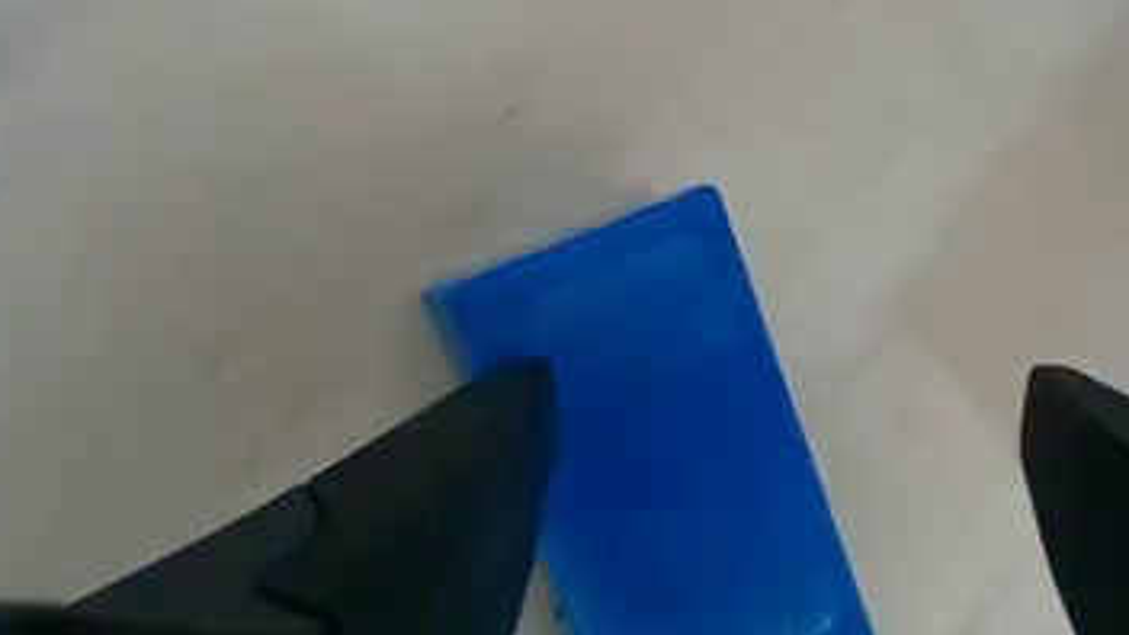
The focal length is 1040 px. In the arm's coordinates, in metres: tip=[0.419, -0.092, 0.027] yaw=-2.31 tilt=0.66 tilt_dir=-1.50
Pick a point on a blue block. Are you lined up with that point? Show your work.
Blue block: pixel (662, 476)
Where the gripper would land if lowered straight down: (713, 399)
Gap right in the image ≈ -0.006 m
Gap up in the image ≈ -0.008 m
Image right, in the arm's axes = (cos(yaw), sin(yaw)) = (cos(-2.31), sin(-2.31)) = (-0.674, -0.739)
Image up, in the arm's axes = (-sin(yaw), cos(yaw)) = (0.739, -0.674)
Move = gap right × image right + gap up × image up = -0.006 × (-0.674, -0.739) + (-0.008) × (0.739, -0.674) = (-0.002, 0.010) m
Target = tip + move = (0.419, -0.092) + (-0.002, 0.010) = (0.417, -0.082) m
Length of the move = √((-0.002)² + 0.010²) = 0.010 m
Lined up (within 0.02 m)? 0.010 < 0.02, so yes
